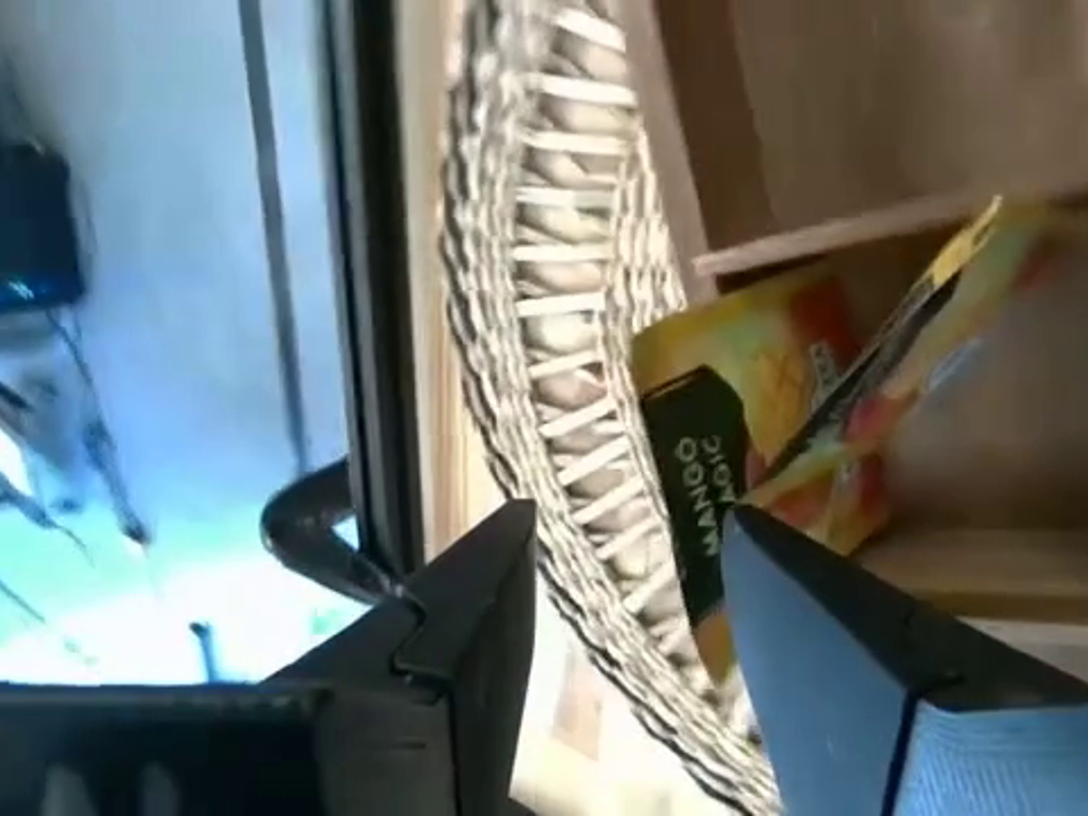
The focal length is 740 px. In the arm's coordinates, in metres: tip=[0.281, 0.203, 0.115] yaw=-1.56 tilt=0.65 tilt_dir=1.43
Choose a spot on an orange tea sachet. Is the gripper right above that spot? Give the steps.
Orange tea sachet: pixel (842, 388)
Where the gripper would land: (720, 493)
Error right in the picture: about 0.015 m
Error up in the picture: about 0.018 m
Picture right, in the arm's axes = (cos(yaw), sin(yaw)) = (cos(-1.56), sin(-1.56)) = (0.011, -1.000)
Picture up, in the arm's axes = (-sin(yaw), cos(yaw)) = (1.000, 0.011)
Move = error right * picture right + error up * picture up = 0.015 * (0.011, -1.000) + 0.018 * (1.000, 0.011) = (0.018, -0.015) m
Goal = tip + move = (0.281, 0.203) + (0.018, -0.015) = (0.299, 0.188) m
Length of the move = sqrt(0.018^2 + (-0.015)^2) = 0.023 m
Lined up (within 0.02 m)? 0.023 >= 0.02, so no
